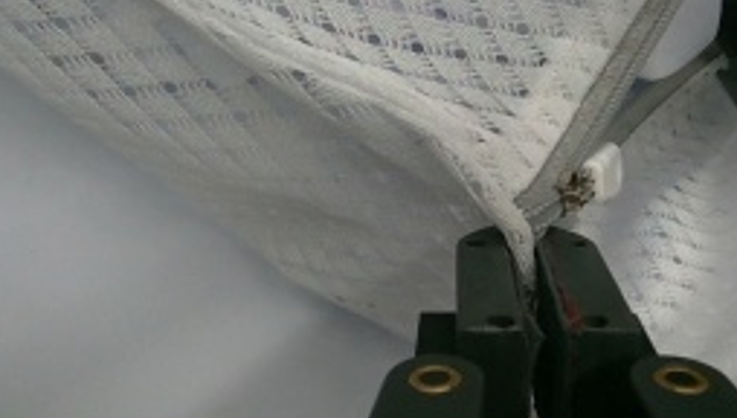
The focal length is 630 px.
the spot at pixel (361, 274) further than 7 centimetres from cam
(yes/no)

Yes.

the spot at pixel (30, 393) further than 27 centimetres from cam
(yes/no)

No.

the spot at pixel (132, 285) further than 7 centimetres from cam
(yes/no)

Yes.

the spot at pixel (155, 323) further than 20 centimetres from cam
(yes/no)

No.

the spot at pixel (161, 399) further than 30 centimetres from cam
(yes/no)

No.

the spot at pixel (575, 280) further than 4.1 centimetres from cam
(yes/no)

Yes.

